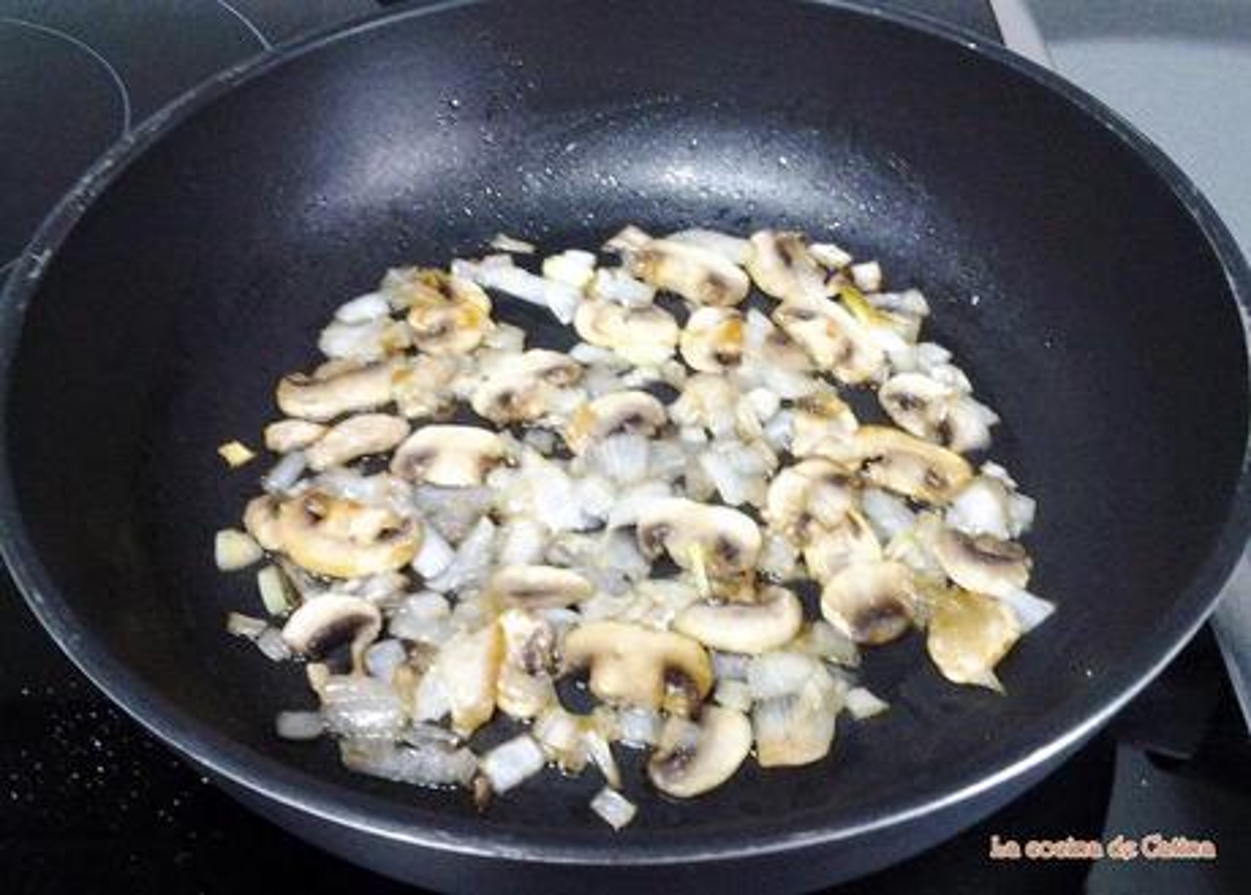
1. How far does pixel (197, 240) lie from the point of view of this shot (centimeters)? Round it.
The depth is 53 centimeters.
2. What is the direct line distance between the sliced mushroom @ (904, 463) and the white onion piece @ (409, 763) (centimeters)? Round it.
About 14 centimeters, straight-line.
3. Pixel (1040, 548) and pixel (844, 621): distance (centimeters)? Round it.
approx 5 centimeters
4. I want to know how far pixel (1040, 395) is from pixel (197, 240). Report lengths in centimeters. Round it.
They're about 22 centimeters apart.
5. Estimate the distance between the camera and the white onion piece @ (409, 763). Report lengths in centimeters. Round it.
The camera is 44 centimeters from the white onion piece @ (409, 763).
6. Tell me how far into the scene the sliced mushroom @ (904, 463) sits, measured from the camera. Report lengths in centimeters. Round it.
I'd estimate 51 centimeters.
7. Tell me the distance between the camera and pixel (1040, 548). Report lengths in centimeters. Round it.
49 centimeters, roughly.
